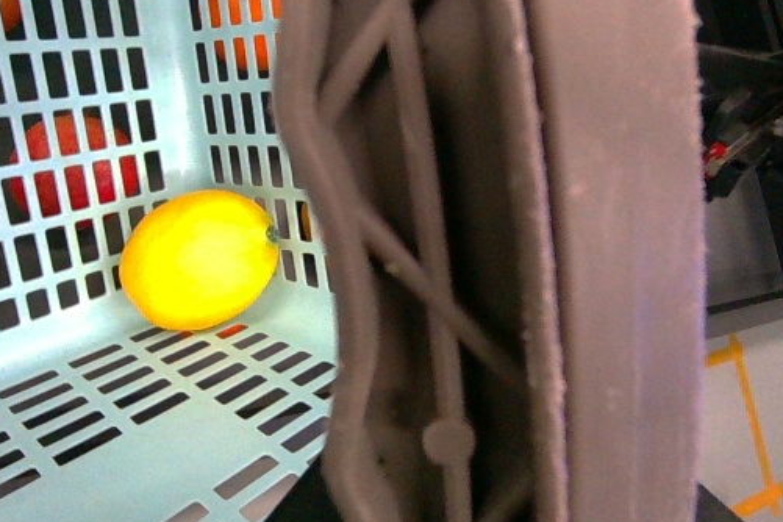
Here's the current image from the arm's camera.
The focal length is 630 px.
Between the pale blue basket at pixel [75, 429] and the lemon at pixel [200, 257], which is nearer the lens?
The pale blue basket
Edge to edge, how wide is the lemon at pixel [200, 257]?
7.3 centimetres
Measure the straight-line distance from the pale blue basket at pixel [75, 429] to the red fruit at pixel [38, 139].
12.7 centimetres
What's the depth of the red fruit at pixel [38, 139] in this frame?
28.0 centimetres
